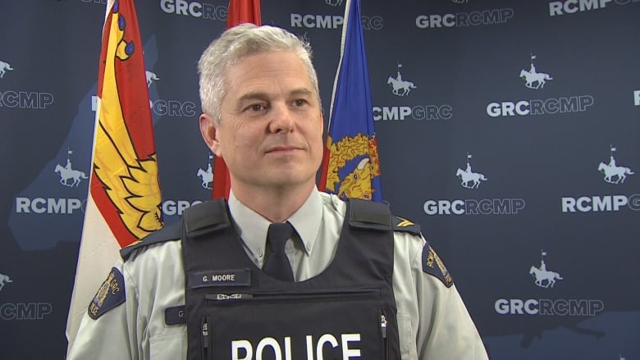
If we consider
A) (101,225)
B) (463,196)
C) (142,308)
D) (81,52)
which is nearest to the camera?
(142,308)

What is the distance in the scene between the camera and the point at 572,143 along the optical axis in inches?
119

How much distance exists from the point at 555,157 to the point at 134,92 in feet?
8.13

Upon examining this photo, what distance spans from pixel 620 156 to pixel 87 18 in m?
3.21

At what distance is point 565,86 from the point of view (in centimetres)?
306

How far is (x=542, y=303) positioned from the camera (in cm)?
300

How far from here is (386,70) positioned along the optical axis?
3.28 meters

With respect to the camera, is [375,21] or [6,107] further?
[375,21]

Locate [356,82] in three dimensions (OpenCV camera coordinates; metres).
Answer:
(0.20, -0.55, 2.73)

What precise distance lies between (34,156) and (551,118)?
3010mm

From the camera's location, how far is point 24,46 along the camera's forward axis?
2.57m

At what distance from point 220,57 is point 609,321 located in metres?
2.84

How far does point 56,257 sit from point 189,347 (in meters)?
1.90

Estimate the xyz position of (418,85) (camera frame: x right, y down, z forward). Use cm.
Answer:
(66, -63, 327)

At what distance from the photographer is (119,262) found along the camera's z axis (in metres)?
1.13

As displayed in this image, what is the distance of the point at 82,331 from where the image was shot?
1071 mm

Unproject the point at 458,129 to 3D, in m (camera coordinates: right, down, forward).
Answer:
(0.91, -0.33, 3.20)

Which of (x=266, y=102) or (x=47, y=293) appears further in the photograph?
(x=47, y=293)

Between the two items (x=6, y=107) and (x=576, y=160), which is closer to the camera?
(x=6, y=107)

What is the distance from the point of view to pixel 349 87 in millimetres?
2727

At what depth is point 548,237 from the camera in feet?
9.91

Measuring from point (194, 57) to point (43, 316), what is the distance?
1655 mm

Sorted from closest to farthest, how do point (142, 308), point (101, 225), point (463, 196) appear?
point (142, 308) → point (101, 225) → point (463, 196)
